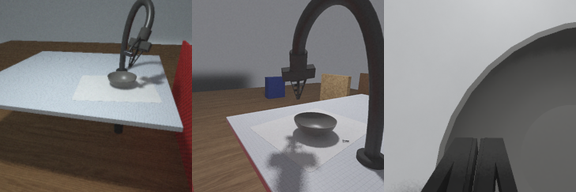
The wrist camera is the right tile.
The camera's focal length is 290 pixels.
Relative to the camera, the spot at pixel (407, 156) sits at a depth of 229mm.
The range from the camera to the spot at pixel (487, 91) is 183mm.
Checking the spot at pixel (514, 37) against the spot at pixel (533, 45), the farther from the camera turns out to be the spot at pixel (514, 37).
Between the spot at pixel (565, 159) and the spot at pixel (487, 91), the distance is 93mm.
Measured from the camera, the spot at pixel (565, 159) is 226mm away.
